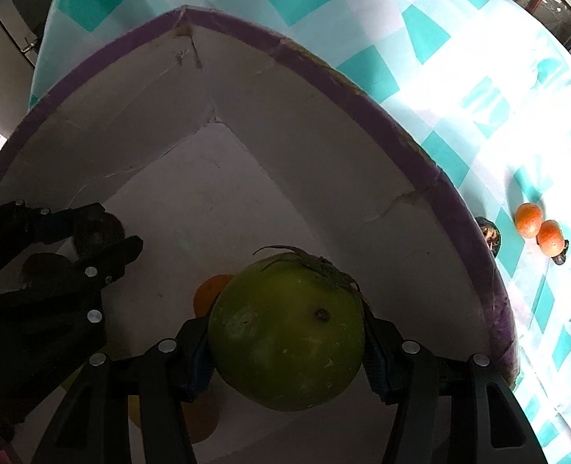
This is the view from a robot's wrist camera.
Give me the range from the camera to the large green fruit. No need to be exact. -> 7 cm
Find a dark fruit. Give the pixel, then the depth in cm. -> <492, 235>, 16 cm
